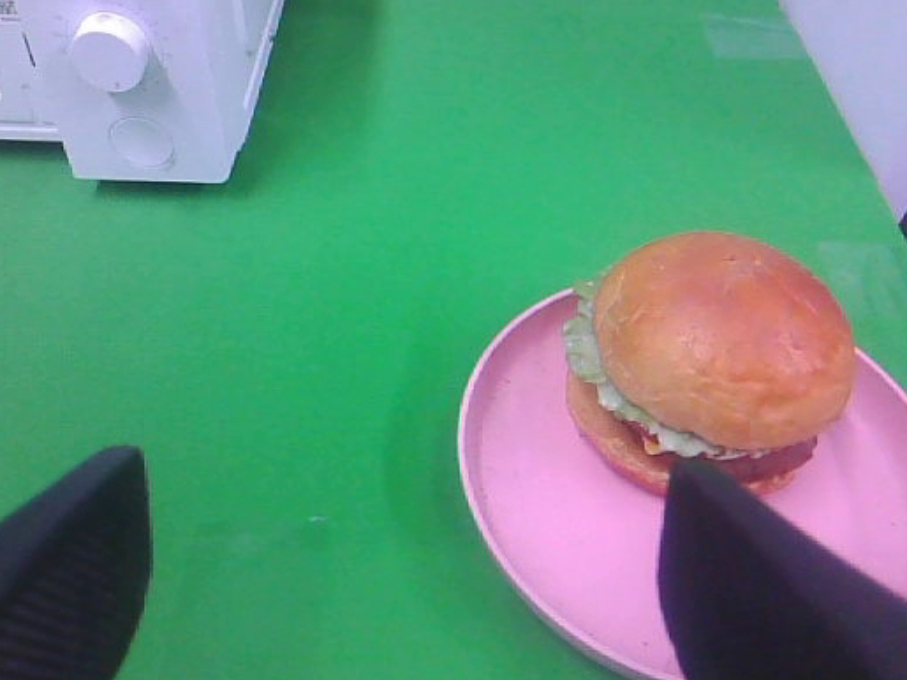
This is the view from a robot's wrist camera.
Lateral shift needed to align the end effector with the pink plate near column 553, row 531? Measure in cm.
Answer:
6.4 cm to the right
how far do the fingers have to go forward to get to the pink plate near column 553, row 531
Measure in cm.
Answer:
20.9 cm
